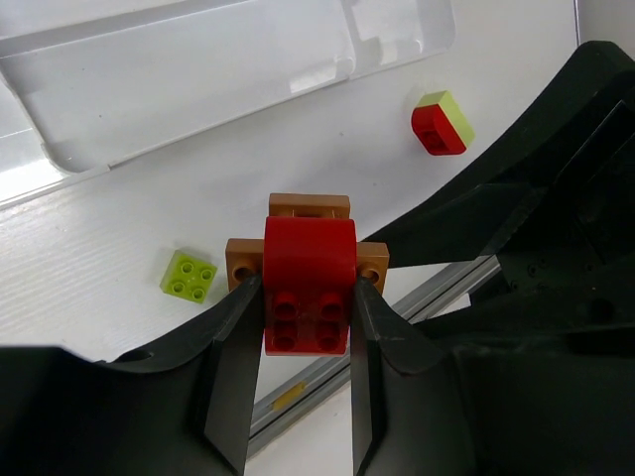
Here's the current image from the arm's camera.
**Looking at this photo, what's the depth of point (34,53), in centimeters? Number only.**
23.9

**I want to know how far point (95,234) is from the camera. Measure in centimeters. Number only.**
27.5

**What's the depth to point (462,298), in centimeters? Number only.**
49.2

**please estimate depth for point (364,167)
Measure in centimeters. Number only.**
38.6

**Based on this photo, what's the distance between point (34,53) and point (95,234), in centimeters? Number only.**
11.9

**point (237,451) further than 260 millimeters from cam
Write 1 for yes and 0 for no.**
0

